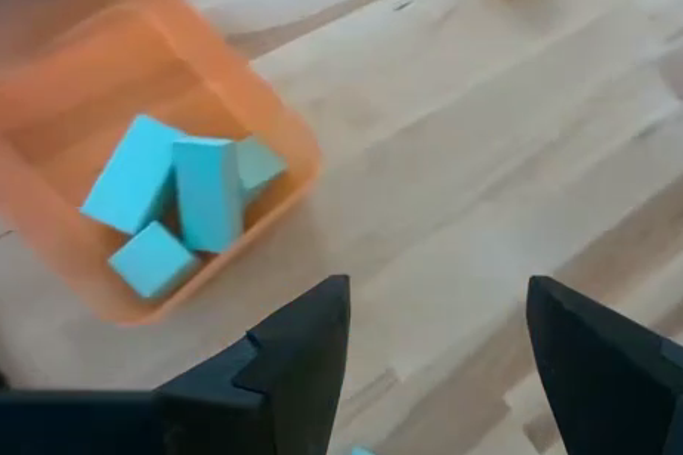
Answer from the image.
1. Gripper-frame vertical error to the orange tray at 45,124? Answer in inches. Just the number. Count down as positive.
-0.5
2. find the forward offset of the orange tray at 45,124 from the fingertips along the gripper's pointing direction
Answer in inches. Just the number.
7.1
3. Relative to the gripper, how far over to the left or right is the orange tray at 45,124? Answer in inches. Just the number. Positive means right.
-8.6
